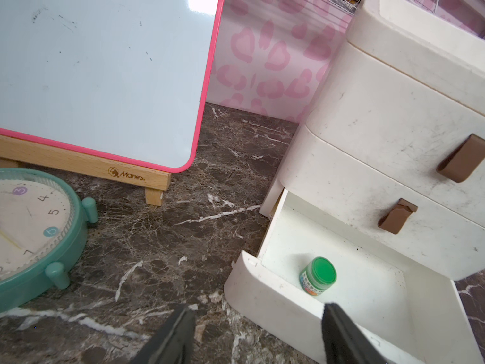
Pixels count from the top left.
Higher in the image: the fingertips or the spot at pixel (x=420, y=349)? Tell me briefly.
The fingertips are higher in the image.
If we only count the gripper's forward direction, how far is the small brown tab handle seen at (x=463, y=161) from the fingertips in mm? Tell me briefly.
114 mm from the fingertips.
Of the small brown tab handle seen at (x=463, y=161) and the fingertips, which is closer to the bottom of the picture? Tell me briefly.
The fingertips are nearer the bottom of the picture than the small brown tab handle seen at (x=463, y=161).
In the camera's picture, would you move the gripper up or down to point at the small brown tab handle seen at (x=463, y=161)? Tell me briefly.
Up.
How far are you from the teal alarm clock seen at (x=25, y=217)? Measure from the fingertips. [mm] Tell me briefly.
About 232 mm straight-line.
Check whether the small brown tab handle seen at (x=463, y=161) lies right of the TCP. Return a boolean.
True
